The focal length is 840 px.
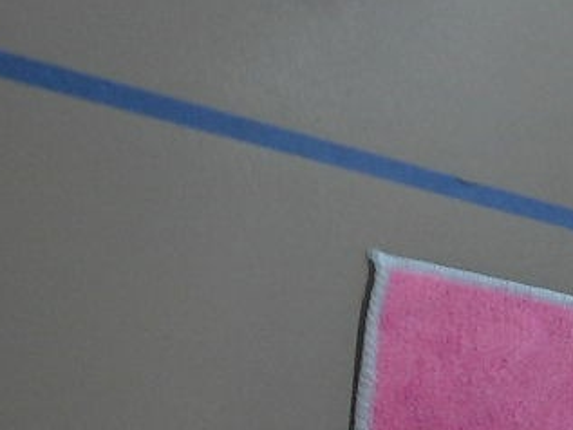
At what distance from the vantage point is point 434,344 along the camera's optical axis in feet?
1.119

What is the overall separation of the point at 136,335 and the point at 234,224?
0.056 metres

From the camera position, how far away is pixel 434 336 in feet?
1.121

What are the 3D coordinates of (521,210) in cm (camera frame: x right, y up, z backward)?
(10.6, 0.2, -38.2)

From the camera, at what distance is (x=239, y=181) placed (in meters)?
0.318

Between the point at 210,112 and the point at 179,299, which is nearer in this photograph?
the point at 179,299

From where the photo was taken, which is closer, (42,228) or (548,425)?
(42,228)

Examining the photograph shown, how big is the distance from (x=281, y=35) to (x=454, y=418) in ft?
0.554

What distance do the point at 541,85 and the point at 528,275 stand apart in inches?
3.69

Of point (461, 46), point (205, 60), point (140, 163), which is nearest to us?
point (140, 163)

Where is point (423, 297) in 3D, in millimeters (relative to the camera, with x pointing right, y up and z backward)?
(56, -34, -343)

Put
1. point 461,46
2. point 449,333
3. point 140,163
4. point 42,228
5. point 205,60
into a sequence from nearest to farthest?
point 42,228
point 140,163
point 205,60
point 449,333
point 461,46

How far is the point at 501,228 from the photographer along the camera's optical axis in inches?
14.72

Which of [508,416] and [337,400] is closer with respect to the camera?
[337,400]

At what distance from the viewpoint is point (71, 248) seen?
0.282 metres

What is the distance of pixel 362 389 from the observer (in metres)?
0.321

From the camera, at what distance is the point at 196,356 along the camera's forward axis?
0.968 ft

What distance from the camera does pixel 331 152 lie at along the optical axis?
13.39 inches

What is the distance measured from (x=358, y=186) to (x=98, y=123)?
10.9 centimetres

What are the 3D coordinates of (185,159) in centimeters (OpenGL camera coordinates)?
(-3.7, 2.0, -30.9)

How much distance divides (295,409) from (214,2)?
160 mm

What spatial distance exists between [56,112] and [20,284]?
0.202 ft

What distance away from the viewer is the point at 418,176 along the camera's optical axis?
358 millimetres
